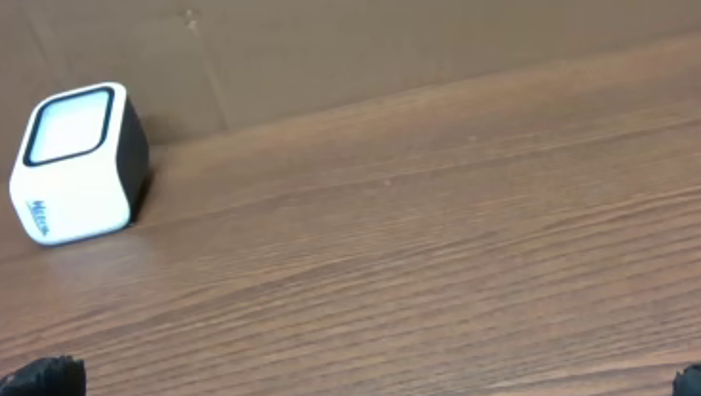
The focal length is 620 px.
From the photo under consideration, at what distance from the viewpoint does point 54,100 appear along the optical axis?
0.562 meters

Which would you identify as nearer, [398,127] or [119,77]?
[398,127]

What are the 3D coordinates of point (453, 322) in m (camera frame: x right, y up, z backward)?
(0.057, -0.068, -0.345)

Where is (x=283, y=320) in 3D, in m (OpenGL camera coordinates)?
(-0.040, -0.073, -0.380)

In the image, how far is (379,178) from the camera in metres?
0.495

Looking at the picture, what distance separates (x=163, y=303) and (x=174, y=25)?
29.9 centimetres

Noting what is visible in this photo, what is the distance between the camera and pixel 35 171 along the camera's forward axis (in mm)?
504

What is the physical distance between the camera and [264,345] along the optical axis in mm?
366

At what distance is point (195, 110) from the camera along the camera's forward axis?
2.116 feet

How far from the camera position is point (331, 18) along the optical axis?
1.948 ft

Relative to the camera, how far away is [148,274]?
45.6 cm

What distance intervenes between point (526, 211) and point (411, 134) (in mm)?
160

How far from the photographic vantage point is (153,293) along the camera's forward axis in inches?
17.16

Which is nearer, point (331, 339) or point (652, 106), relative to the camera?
point (331, 339)

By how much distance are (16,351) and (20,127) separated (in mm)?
323

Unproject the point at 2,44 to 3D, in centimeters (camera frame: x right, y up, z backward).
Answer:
(-34.0, 15.0, -61.1)

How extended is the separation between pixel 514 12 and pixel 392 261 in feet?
1.042

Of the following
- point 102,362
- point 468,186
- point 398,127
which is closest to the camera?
point 102,362

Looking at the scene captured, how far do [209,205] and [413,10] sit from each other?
10.51 inches

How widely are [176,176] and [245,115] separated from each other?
0.106 meters

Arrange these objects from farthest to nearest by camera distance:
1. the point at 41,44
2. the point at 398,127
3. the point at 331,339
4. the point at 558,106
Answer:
the point at 41,44, the point at 398,127, the point at 558,106, the point at 331,339

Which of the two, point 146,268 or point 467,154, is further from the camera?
point 467,154

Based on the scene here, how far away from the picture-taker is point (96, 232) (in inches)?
20.51
